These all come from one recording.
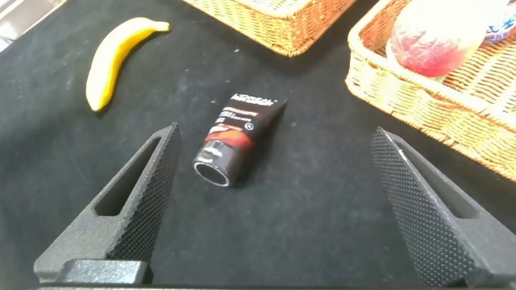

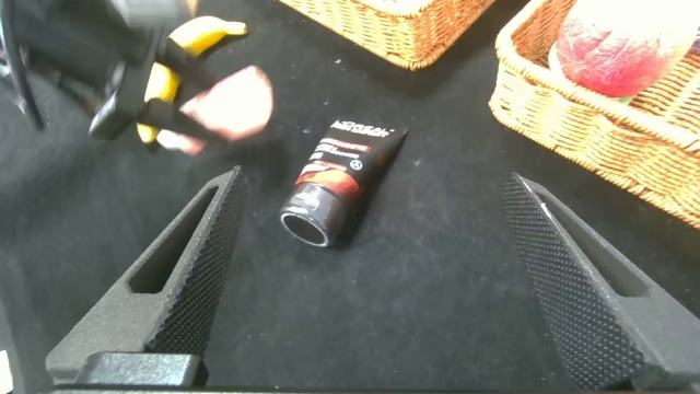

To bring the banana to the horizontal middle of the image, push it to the right.
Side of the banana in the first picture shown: left.
